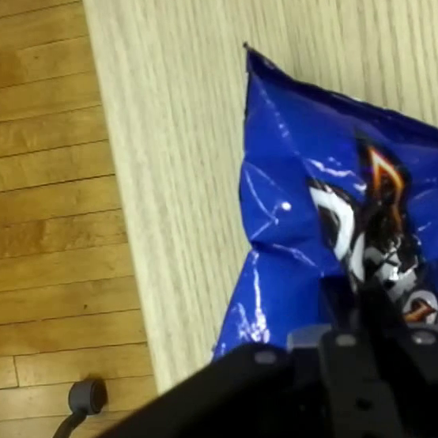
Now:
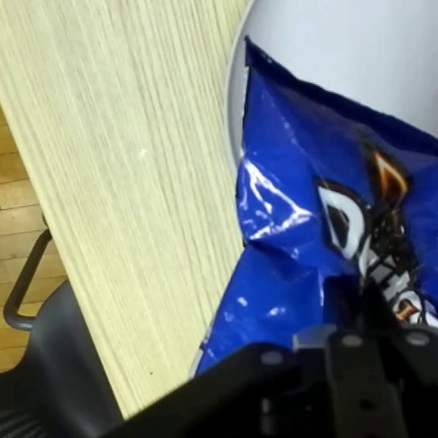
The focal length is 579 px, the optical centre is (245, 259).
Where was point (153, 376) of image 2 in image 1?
out of view
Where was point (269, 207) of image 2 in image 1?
moved
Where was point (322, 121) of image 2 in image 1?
moved
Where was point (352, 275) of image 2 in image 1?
moved
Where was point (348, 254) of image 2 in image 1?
moved
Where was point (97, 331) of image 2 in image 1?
out of view
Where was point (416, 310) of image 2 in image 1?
moved
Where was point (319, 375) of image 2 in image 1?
on the gripper
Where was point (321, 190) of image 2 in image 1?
moved
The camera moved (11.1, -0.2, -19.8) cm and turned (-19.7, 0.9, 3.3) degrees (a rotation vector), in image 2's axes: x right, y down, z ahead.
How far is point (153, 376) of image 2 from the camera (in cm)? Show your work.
In image 1: out of view, so can't triangulate
Estimated depth ≈ 48.5 cm
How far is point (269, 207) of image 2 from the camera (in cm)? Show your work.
In image 1: it moved, so can't triangulate
Estimated depth ≈ 15.6 cm
